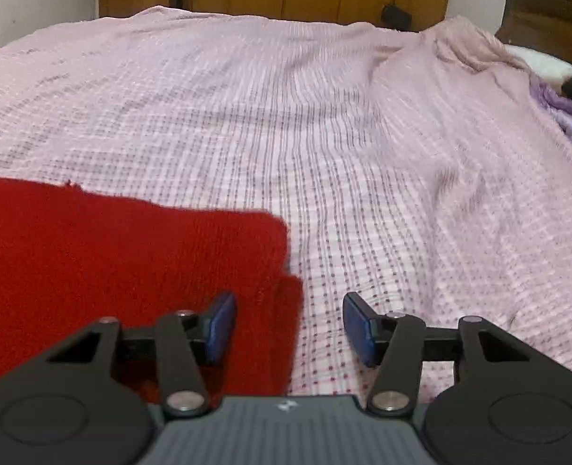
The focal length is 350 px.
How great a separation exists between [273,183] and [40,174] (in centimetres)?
20.8

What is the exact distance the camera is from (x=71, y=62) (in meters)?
0.549

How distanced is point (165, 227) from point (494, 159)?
33.8 cm

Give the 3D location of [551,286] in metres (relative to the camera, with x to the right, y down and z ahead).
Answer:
(0.195, 0.042, 0.204)

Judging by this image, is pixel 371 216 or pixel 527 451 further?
pixel 371 216

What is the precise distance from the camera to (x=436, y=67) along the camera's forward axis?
2.000ft

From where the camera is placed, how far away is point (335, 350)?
152 millimetres

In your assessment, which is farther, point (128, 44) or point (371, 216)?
point (128, 44)

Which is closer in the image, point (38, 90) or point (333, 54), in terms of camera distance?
point (38, 90)

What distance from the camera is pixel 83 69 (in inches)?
19.98

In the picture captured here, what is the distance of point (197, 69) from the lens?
18.00 inches

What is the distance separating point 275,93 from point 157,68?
0.775 feet

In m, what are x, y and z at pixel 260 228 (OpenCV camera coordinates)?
(-0.015, -0.002, 0.206)

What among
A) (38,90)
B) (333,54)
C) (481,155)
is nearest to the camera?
(481,155)

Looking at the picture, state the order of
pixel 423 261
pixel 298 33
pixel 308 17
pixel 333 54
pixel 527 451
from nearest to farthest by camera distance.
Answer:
pixel 527 451 < pixel 423 261 < pixel 333 54 < pixel 298 33 < pixel 308 17

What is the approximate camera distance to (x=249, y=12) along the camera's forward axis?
2.261m

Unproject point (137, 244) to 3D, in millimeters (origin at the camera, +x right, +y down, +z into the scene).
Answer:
(-85, 7, 190)

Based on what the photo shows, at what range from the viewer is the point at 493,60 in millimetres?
713

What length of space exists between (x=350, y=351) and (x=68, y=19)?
11.526ft

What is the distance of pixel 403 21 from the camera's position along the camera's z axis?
2183 mm

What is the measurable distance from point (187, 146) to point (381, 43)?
2.950ft

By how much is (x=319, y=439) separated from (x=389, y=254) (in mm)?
164

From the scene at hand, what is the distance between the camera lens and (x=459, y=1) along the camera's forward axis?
192.8 centimetres
